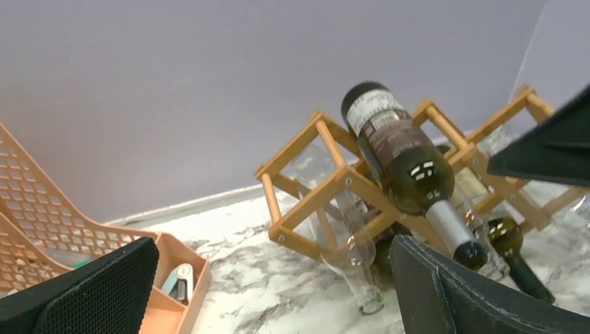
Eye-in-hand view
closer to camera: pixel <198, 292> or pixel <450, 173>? Pixel <450, 173>.
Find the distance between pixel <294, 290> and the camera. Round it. About 60 cm.
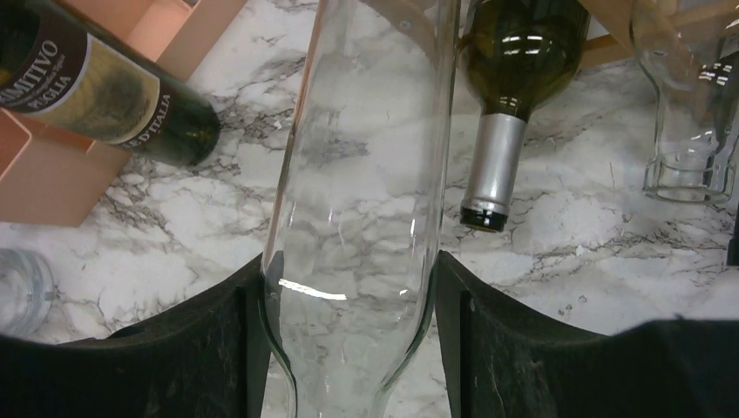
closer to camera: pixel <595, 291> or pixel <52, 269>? Pixel <595, 291>.
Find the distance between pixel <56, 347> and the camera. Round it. About 4 cm.
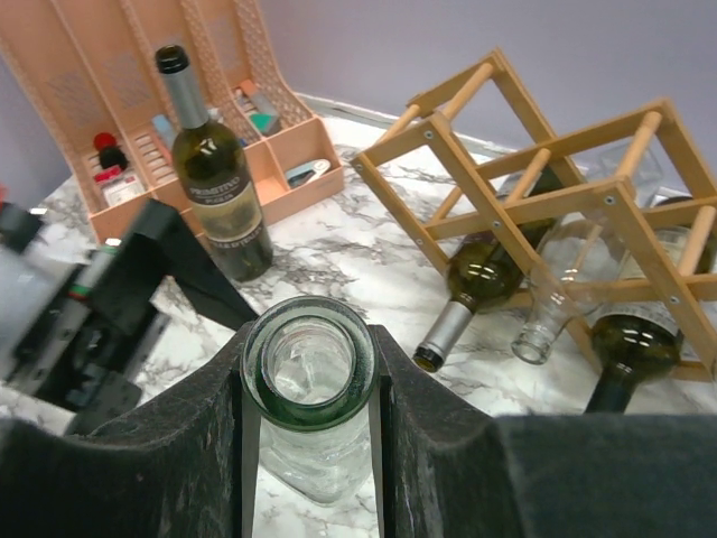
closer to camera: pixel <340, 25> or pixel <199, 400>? Pixel <199, 400>.
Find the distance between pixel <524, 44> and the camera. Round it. About 63 cm.
